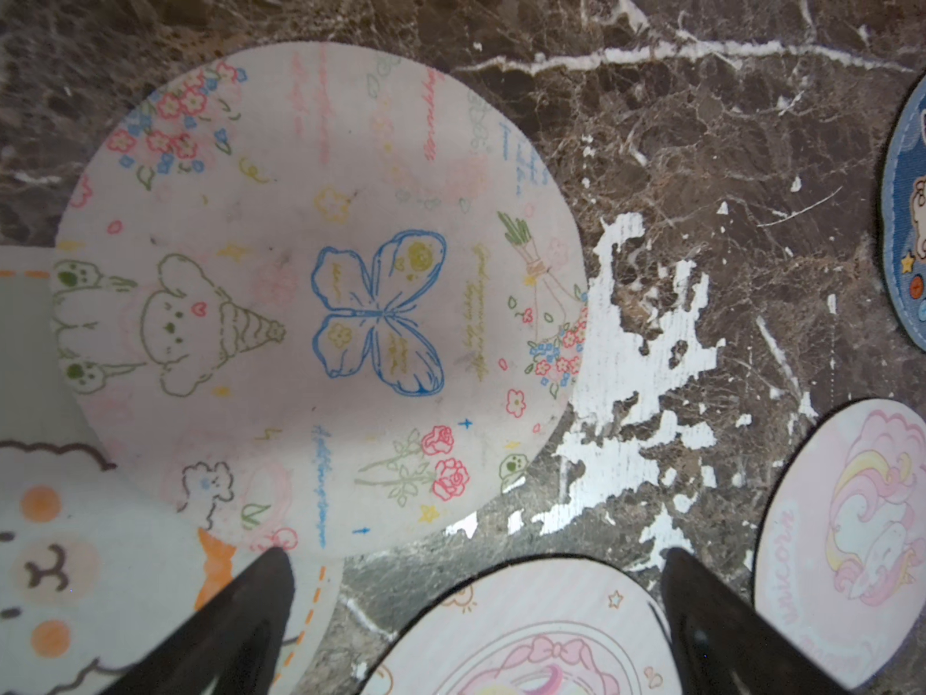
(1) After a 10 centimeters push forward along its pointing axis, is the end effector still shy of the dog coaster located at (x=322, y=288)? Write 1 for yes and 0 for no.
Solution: 0
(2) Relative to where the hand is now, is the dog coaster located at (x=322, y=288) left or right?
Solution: left
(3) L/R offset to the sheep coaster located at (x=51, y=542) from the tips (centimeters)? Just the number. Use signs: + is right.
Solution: -13.1
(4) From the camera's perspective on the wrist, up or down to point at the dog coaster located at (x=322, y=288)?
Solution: up
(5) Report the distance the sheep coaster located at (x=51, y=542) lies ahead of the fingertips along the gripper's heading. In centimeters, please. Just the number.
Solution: 1.9
